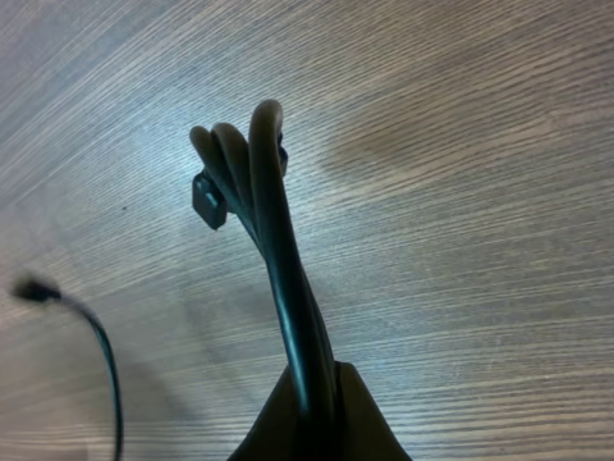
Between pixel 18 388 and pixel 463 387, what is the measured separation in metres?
0.468

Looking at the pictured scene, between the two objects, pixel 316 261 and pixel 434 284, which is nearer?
pixel 434 284

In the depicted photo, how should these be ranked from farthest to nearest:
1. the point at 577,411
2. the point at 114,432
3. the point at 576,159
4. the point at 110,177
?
the point at 114,432
the point at 110,177
the point at 577,411
the point at 576,159

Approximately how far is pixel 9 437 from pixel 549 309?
0.591m

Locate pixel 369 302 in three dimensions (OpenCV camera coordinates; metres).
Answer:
(0.038, 0.044, 0.250)

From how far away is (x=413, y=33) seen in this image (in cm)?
20.2

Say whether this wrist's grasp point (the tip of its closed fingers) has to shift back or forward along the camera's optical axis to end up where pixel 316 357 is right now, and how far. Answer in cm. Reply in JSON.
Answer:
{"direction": "back", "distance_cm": 2.2}

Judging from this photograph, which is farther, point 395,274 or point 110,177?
point 110,177

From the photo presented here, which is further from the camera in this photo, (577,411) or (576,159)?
(577,411)

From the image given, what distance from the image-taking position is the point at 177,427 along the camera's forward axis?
1.180 ft

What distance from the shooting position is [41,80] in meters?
0.322

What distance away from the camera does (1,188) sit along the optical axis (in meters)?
0.379

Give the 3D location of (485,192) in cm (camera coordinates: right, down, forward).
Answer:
(9.1, -1.9, 20.6)

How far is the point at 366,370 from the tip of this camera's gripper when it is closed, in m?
0.181

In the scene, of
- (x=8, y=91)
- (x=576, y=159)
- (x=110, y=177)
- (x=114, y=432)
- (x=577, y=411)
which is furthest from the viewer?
(x=114, y=432)

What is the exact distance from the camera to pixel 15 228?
0.385 m

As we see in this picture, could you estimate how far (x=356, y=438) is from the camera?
6.0cm

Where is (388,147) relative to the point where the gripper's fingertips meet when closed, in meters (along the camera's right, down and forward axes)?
(0.040, -0.079, 0.127)

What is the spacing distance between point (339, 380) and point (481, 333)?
17.3 cm

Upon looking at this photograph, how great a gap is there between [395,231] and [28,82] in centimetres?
30.6

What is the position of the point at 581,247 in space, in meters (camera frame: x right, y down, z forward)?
(0.133, 0.008, 0.193)

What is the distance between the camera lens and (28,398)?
45.6 cm

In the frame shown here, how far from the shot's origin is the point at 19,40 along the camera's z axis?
1.053 feet

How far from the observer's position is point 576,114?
181mm

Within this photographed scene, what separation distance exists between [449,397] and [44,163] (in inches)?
13.85

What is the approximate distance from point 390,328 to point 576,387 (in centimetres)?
10.1

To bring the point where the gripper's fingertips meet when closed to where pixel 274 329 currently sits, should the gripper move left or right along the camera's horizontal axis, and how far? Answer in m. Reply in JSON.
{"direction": "left", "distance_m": 0.026}
